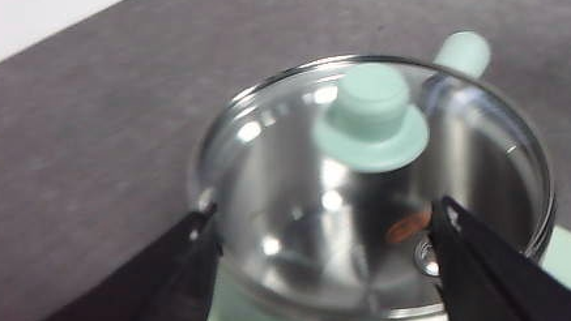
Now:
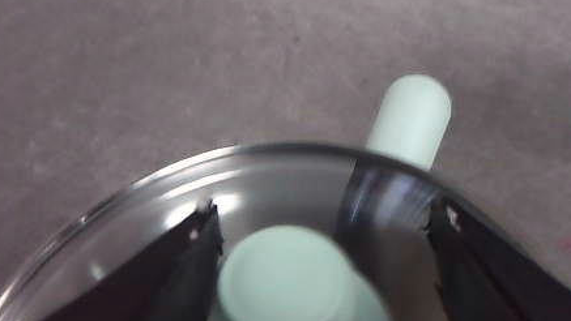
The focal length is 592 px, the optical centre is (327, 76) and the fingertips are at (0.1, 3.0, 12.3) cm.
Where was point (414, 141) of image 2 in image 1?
[464, 65]
